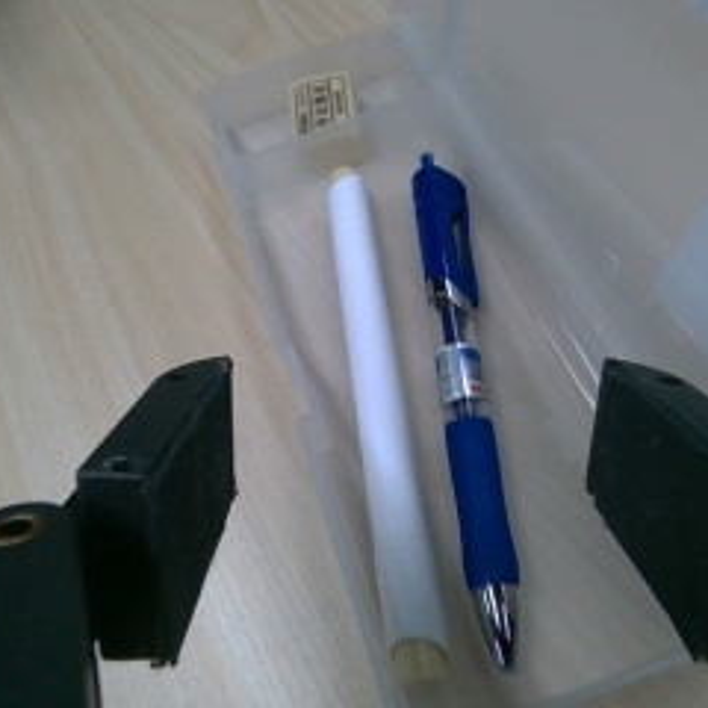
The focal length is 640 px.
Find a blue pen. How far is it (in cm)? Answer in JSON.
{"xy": [491, 570], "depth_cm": 13.6}
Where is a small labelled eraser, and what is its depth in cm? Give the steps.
Position in the image: (323, 98)
Endpoints: (297, 127), (352, 116)
Span in pixels = sqrt((352 - 297)^2 + (127 - 116)^2) = 56 px
Real span: about 1.9 cm
Distance from the camera = focal length * real span / span in pixels = 640 * 1.9 / 56 = 21.7 cm
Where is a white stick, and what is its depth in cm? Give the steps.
Position in the image: (396, 511)
Endpoints: (359, 427), (406, 420)
Span in pixels = sqrt((406 - 359)^2 + (427 - 420)^2) = 48 px
Real span: about 1.1 cm
Distance from the camera = focal length * real span / span in pixels = 640 * 1.1 / 48 = 14.7 cm
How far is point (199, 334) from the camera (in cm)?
19.5
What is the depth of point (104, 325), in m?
0.203
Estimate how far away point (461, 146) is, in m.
0.208
